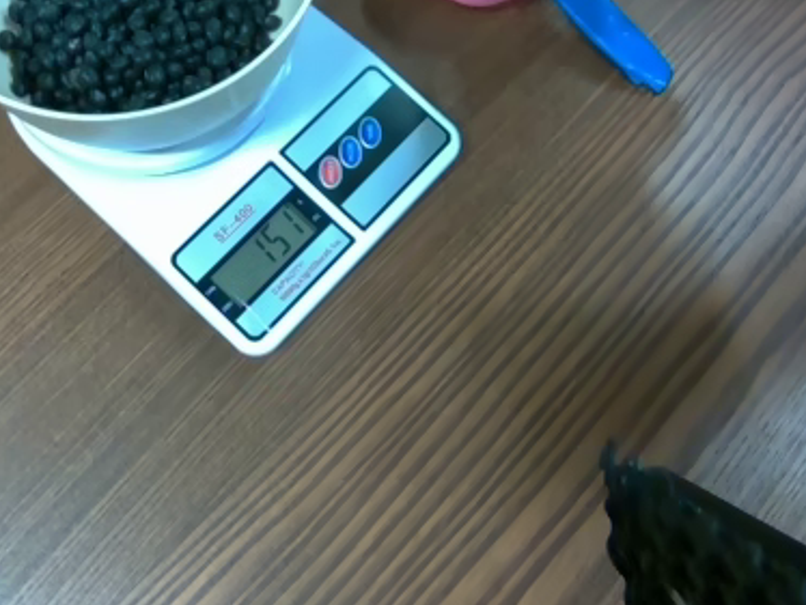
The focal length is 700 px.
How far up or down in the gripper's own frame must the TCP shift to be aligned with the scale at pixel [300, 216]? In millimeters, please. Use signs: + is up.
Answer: -58
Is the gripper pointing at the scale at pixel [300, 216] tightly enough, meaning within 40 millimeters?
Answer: No.
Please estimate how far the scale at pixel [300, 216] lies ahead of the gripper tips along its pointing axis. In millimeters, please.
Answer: 230
